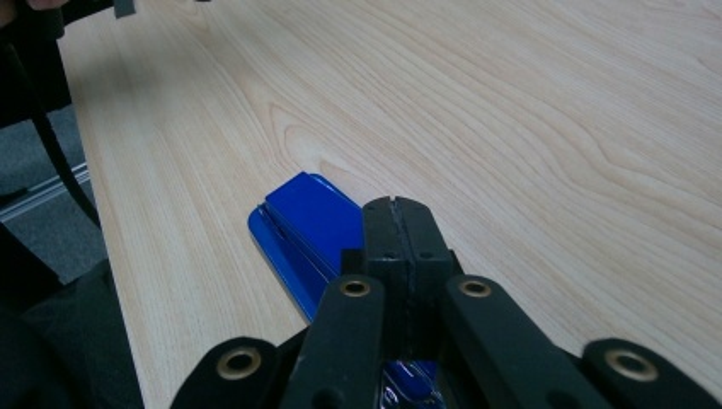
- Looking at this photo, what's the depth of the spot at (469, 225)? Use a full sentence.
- As far as I can tell, the spot at (469, 225) is 0.184 meters from the camera.
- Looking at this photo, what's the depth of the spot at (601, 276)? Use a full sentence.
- As far as I can tell, the spot at (601, 276) is 0.161 meters from the camera.
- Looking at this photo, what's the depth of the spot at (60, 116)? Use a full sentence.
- As far as I can tell, the spot at (60, 116) is 1.399 meters from the camera.
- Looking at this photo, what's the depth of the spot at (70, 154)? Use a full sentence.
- As far as I can tell, the spot at (70, 154) is 1.254 meters from the camera.
